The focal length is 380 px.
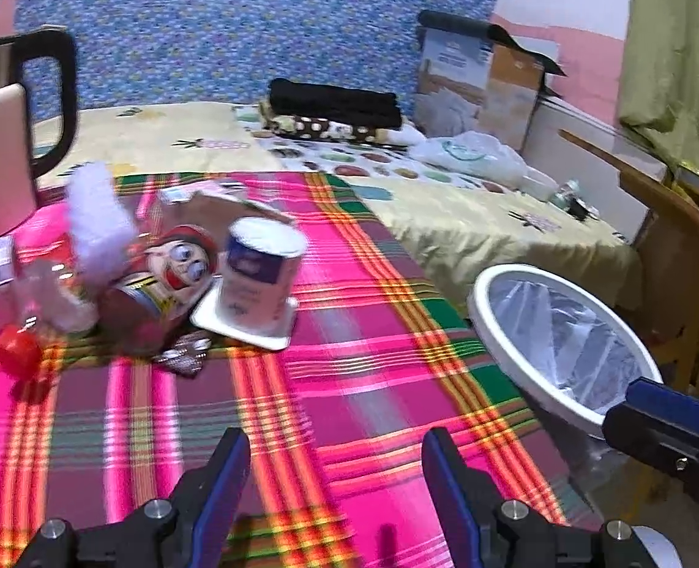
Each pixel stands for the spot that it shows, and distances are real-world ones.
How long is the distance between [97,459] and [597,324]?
504mm

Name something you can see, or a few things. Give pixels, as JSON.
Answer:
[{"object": "kettle", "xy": [3, 94]}]

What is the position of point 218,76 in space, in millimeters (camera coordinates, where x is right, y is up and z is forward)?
(-461, 774, 1177)

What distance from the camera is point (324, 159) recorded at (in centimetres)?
88.4

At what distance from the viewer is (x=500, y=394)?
23.8cm

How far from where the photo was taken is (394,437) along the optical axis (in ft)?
0.630

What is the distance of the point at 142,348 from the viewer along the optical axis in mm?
193

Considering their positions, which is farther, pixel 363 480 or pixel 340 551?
pixel 363 480

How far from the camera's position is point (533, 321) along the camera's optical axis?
43.3 cm

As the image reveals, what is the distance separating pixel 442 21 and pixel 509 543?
5.031 ft

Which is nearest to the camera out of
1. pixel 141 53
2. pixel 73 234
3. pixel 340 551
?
pixel 340 551

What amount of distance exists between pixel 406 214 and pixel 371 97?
2.091 ft

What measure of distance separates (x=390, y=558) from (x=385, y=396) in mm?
99

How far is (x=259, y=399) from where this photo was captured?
0.195m

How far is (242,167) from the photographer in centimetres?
73.3

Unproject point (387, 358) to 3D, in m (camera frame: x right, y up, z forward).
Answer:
(0.025, -0.048, 0.245)

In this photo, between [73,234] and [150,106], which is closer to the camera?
[73,234]

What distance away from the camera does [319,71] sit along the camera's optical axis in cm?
130.0
